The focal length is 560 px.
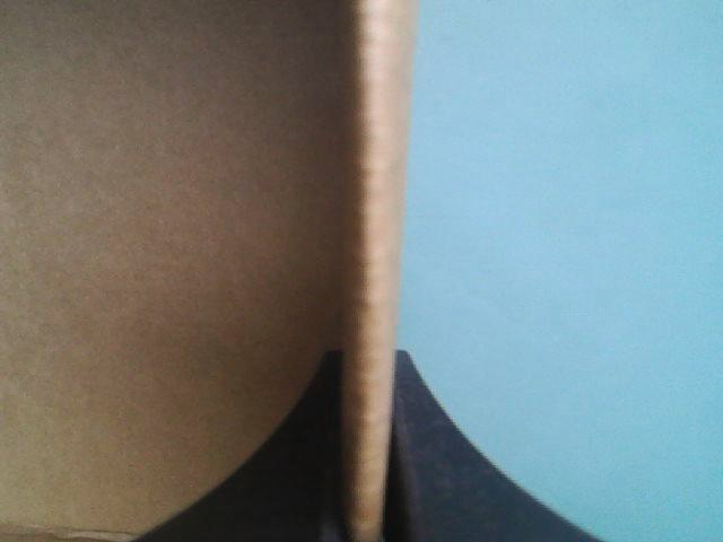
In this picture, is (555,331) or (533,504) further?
(555,331)

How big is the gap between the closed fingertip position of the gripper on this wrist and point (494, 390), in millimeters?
177

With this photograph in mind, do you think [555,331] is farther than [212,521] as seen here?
Yes

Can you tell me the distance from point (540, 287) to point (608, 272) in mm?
38

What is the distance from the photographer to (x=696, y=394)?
0.969 feet

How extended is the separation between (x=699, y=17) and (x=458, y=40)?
0.137 meters

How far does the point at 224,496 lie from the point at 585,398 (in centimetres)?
26.0

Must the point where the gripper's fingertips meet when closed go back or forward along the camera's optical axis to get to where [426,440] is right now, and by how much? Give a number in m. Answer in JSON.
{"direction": "back", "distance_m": 0.039}

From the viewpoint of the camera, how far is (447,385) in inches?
10.98

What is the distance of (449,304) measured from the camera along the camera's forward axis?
28.1 cm

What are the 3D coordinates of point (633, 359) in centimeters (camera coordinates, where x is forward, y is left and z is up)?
(29.2, -14.1, -6.0)

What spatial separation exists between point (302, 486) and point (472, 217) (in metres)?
0.227

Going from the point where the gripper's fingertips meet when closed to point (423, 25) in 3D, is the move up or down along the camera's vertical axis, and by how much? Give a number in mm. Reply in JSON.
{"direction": "up", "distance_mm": 143}

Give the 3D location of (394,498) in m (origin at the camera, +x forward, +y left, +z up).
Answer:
(0.076, -0.005, -0.034)

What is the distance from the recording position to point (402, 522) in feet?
0.219

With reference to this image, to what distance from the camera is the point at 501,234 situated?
0.285 meters

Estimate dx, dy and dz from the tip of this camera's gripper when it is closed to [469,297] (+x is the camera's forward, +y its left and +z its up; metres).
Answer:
(0.160, -0.054, 0.005)

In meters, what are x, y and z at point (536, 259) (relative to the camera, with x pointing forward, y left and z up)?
(0.287, -0.090, -0.007)

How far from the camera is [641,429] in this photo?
0.953ft

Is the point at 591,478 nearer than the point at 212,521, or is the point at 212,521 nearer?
the point at 212,521

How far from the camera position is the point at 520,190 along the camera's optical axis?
288 millimetres

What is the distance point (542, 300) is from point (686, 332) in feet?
0.264

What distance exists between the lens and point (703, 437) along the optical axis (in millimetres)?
295

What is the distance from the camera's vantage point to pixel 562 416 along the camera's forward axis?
285mm
